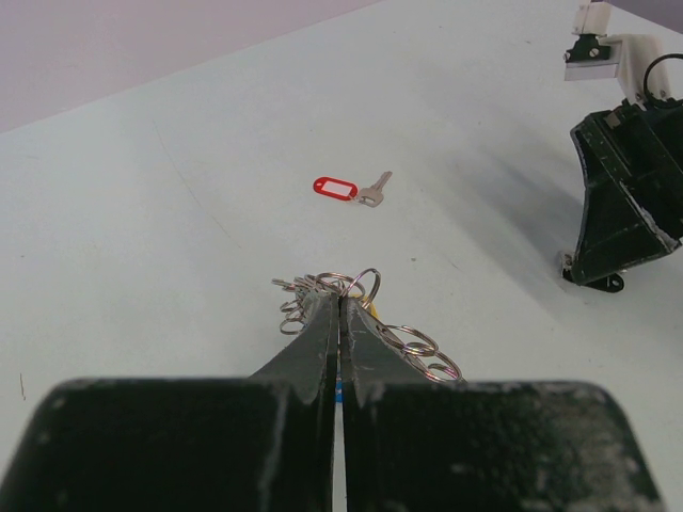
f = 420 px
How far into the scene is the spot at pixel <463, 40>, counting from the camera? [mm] Roughly 593 millimeters
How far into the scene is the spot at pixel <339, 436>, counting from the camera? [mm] Roughly 91 millimeters
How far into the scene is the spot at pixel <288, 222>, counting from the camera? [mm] Roughly 411 millimeters
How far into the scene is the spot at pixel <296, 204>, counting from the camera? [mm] Roughly 425 millimeters
